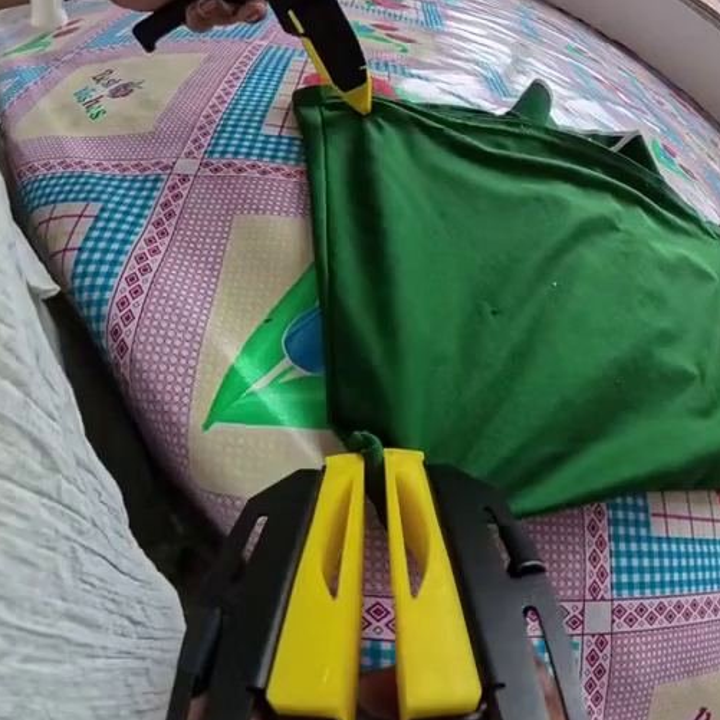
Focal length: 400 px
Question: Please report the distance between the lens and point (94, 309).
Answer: 26.0 centimeters.

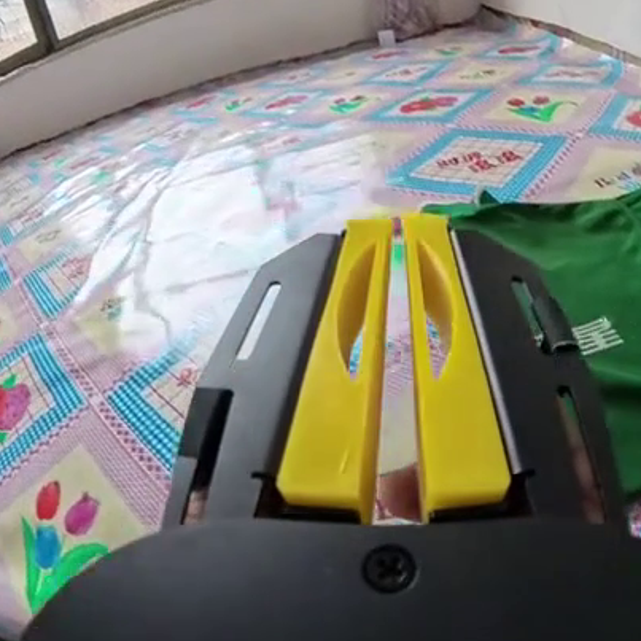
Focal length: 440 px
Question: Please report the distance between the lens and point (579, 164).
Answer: 68.7 centimeters.

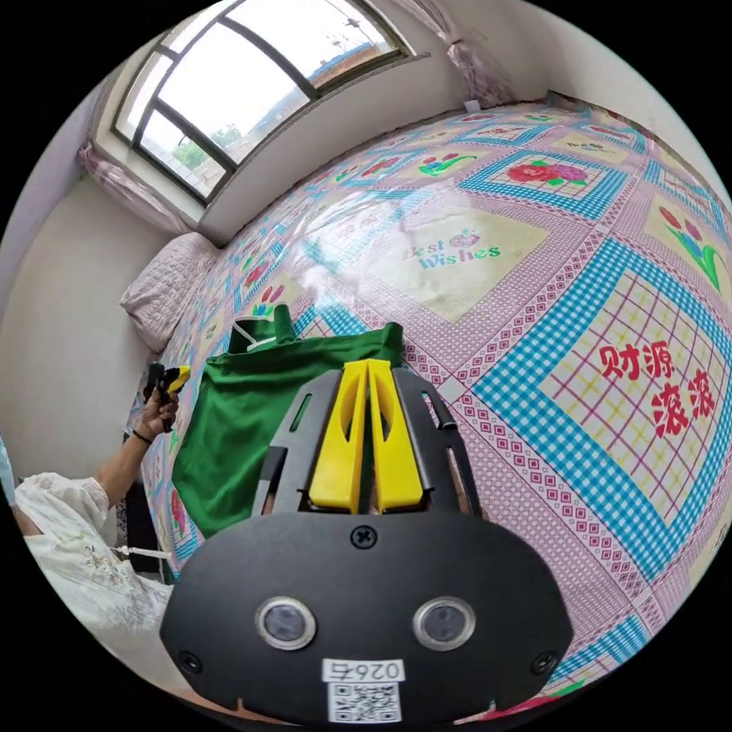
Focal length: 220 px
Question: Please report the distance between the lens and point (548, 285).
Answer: 18.2 centimeters.

